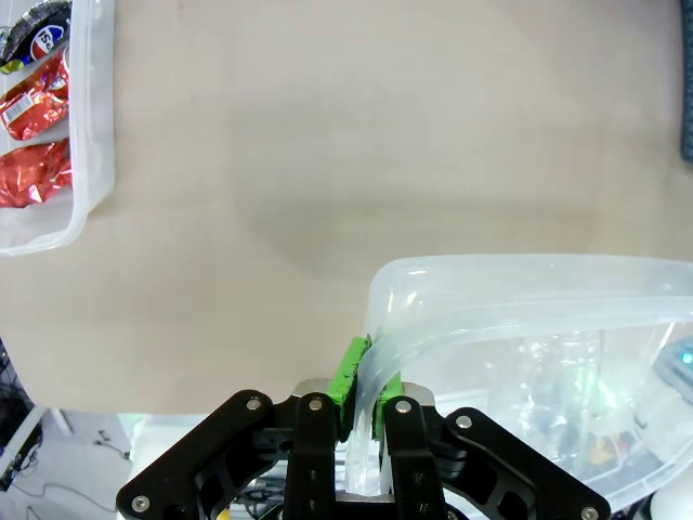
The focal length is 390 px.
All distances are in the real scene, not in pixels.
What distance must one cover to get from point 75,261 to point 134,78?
0.196m

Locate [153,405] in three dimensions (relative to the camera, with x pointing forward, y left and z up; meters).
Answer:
(0.412, 0.232, -0.168)

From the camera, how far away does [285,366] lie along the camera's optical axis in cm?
40.5

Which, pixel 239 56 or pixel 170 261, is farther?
pixel 170 261

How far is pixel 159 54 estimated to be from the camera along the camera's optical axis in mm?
286

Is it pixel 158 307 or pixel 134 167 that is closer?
pixel 134 167

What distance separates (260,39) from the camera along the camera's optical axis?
293 millimetres

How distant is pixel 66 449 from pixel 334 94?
2127mm

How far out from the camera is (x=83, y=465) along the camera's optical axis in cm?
151.9

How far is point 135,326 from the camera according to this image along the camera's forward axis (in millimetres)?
374

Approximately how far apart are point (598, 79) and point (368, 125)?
260 millimetres

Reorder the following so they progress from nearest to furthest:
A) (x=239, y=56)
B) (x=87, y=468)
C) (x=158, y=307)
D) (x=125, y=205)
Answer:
(x=239, y=56) < (x=125, y=205) < (x=158, y=307) < (x=87, y=468)

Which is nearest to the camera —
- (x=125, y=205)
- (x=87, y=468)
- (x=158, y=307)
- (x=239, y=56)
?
(x=239, y=56)

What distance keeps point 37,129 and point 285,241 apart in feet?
0.880

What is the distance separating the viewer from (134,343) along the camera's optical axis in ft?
1.250

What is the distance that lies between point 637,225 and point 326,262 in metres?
0.377

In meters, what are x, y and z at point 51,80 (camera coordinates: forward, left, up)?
(0.251, 0.264, 0.166)

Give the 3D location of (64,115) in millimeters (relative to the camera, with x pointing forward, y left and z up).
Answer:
(277, 261, 139)

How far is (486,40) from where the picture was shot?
307 mm

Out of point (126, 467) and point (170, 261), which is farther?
point (126, 467)

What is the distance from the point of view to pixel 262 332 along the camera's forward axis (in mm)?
388

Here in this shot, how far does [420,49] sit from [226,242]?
249 millimetres

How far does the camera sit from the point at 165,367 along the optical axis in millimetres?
395
